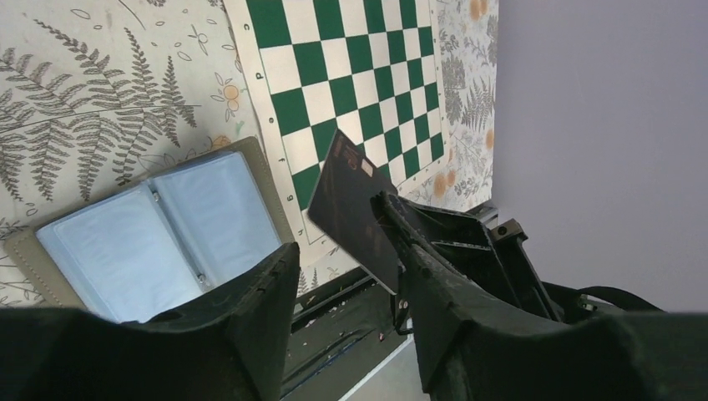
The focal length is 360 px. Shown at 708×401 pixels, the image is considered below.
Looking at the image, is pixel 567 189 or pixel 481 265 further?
pixel 567 189

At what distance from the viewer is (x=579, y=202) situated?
0.67 metres

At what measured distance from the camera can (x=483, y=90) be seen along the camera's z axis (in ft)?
2.17

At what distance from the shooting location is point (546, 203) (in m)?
0.71

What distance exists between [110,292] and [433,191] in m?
0.44

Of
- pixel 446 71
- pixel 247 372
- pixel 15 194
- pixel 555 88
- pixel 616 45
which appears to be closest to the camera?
pixel 247 372

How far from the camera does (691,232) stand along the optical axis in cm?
57.9

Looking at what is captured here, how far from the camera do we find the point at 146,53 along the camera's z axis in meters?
0.23

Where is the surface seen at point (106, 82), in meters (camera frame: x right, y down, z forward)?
(-0.153, -0.075, 0.218)

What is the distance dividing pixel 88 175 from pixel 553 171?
2.379ft

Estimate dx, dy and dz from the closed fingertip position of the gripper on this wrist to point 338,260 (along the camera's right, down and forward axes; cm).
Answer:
(-1.7, 4.4, 25.3)

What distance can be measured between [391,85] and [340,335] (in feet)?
1.00

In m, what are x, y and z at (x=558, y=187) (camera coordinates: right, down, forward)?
(0.394, -0.033, 0.691)

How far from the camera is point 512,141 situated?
0.73 m

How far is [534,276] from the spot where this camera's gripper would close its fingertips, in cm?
12.6

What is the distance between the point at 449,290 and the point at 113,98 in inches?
9.24

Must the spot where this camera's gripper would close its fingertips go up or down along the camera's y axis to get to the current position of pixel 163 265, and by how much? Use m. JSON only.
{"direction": "down", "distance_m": 0.023}

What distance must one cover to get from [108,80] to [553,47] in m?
0.70

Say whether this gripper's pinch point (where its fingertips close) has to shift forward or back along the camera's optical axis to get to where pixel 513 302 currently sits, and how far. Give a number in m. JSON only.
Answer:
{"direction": "forward", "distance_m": 0.048}

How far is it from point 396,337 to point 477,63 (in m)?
0.48

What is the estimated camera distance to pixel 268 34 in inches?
11.76

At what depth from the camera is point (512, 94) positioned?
2.323 feet

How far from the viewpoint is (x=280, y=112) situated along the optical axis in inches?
12.47

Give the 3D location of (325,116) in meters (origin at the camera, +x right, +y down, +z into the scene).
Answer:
(-0.031, -0.088, 0.360)

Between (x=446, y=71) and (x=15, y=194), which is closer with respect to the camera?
(x=15, y=194)

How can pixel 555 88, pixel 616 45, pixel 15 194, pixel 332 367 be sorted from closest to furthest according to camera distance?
pixel 15 194
pixel 332 367
pixel 616 45
pixel 555 88

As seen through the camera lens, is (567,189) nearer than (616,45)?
No
